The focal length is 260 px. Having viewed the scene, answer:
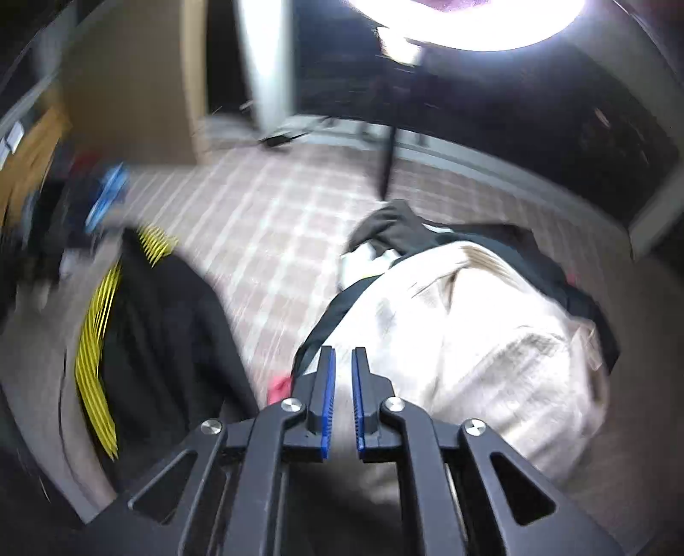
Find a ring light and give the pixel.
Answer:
(462, 21)

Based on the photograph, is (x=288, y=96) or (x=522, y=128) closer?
(x=522, y=128)

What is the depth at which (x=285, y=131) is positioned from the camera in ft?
1.466

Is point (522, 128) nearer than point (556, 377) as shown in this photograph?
No

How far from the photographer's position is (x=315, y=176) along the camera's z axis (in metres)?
0.381

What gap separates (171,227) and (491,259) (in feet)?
1.316

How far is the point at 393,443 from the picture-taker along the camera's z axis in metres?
0.064

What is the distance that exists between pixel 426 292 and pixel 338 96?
48.2 centimetres

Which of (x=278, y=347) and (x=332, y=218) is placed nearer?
(x=278, y=347)

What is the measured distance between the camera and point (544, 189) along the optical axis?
0.416 metres

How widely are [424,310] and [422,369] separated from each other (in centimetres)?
2.8

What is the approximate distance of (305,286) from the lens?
29.2cm

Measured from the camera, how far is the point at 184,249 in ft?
1.022

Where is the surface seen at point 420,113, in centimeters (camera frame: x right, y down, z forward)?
(14.8, -32.4, 41.1)

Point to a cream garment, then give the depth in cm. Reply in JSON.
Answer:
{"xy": [483, 337], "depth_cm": 10.9}

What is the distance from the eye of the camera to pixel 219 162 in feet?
1.323

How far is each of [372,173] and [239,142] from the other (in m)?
0.271

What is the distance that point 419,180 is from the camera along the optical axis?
387 millimetres

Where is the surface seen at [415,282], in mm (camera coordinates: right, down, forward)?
(36, -1, 127)
